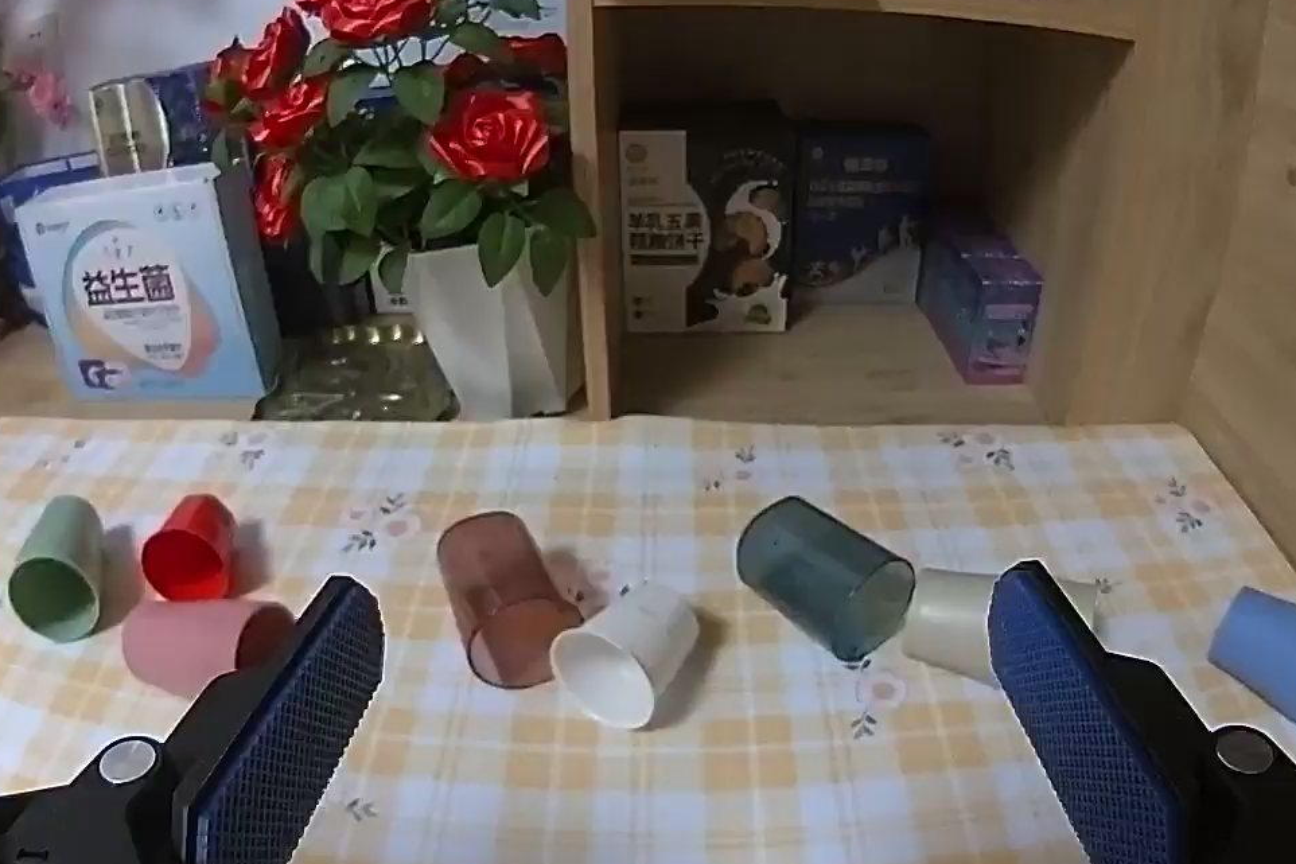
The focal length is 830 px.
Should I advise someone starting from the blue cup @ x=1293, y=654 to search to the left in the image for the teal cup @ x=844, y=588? yes
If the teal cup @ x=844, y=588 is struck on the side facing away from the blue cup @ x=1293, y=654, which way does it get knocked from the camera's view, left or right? right
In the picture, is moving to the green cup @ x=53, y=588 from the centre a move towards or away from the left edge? towards
